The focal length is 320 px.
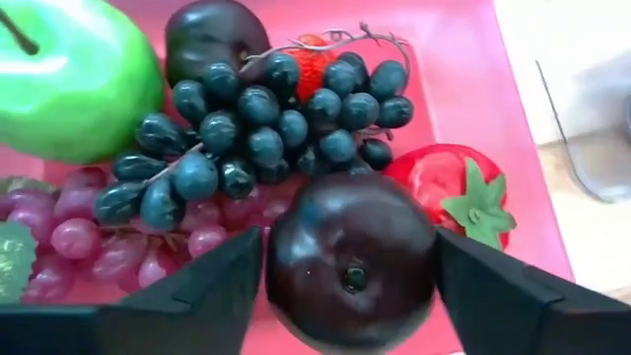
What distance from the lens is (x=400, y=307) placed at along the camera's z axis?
0.291 ft

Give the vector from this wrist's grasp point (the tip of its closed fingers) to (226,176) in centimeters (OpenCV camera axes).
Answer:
(-4.8, -2.1, 2.3)

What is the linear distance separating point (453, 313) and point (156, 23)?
0.229 meters

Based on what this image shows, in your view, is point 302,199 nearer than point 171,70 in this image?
Yes

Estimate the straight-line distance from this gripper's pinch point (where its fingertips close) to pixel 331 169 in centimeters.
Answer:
5.4

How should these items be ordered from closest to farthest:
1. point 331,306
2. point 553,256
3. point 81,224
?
1. point 331,306
2. point 81,224
3. point 553,256

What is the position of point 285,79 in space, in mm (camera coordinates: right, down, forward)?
(-15, -45, 143)

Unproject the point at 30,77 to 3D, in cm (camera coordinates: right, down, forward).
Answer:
(-11.1, -4.0, 12.2)

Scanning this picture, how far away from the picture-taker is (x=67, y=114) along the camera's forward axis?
0.128 m

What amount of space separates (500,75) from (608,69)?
8.0 cm

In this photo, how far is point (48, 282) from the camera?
0.129 metres

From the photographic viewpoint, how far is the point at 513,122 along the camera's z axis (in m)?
0.209

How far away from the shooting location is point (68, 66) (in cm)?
12.6

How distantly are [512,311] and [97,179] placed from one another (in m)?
0.168

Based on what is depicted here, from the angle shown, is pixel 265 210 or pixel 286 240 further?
pixel 265 210

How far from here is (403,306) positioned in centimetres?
8.9

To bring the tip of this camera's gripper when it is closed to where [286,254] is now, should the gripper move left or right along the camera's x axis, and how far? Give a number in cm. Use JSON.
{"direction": "left", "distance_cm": 1.9}

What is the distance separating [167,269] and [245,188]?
0.167ft

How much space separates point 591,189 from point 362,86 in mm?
170

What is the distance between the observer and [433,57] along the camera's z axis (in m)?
0.215

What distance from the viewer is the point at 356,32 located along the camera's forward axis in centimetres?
21.2

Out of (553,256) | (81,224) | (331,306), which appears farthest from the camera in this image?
(553,256)

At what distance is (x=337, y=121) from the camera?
0.493ft

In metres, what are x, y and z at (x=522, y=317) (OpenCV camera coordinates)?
(0.042, 0.028, 0.065)

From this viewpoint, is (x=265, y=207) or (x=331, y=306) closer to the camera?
(x=331, y=306)

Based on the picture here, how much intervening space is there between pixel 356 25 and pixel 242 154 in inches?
5.25

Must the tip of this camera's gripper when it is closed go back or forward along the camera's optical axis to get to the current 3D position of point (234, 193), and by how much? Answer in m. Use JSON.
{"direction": "forward", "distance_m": 0.025}
